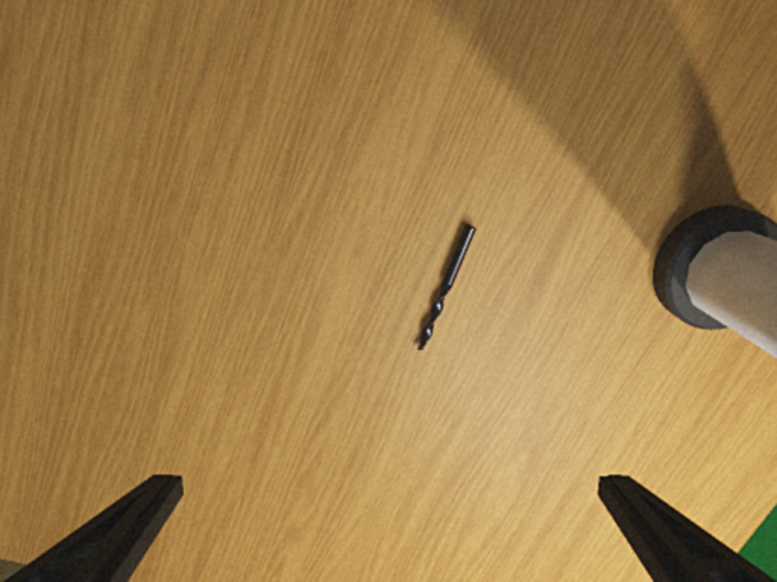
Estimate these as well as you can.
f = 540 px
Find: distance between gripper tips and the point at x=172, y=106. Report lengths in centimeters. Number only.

29.9

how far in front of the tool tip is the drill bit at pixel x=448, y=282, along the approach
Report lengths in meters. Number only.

0.270

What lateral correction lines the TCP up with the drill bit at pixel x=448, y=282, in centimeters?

right 4.1

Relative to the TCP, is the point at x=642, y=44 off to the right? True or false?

true

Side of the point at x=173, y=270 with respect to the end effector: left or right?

left

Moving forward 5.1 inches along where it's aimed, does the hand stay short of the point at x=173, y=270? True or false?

true

